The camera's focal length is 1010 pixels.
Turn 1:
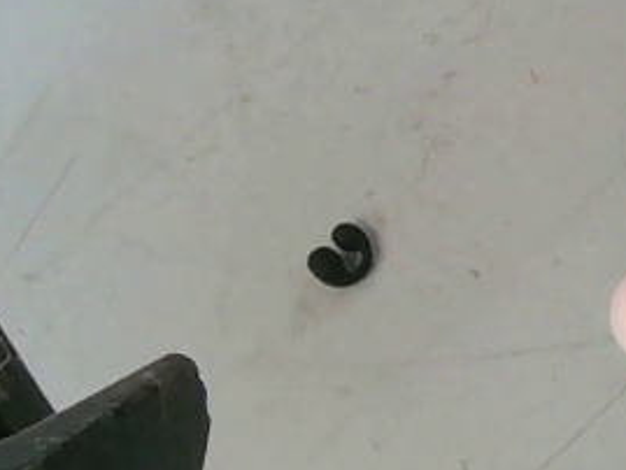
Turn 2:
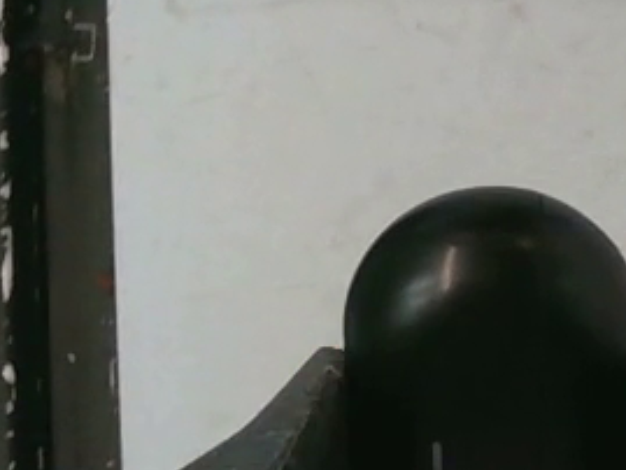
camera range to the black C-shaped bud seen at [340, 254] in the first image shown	41 centimetres
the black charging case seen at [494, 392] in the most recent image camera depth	12 centimetres
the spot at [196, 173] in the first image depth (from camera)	47 centimetres
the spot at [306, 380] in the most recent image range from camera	13 centimetres
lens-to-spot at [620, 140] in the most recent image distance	36 centimetres
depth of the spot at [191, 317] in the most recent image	36 centimetres
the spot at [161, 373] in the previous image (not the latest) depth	14 centimetres
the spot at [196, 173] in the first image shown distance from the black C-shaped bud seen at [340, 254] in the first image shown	9 centimetres
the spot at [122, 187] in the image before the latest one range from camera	48 centimetres
